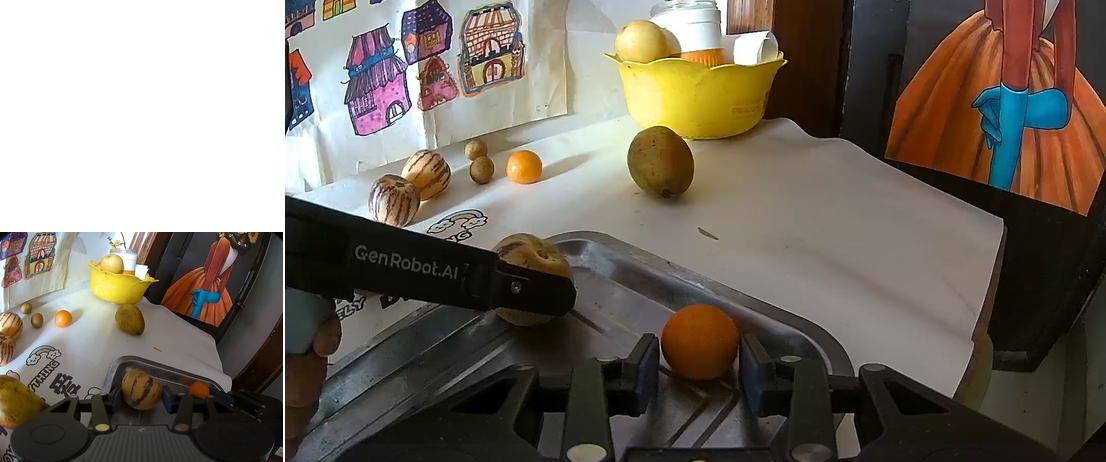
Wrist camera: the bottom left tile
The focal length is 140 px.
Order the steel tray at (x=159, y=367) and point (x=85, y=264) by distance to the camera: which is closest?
steel tray at (x=159, y=367)
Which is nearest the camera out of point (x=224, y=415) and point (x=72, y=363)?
point (x=224, y=415)
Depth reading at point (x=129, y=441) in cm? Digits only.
4.8
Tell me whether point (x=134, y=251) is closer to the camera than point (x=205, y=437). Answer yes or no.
no
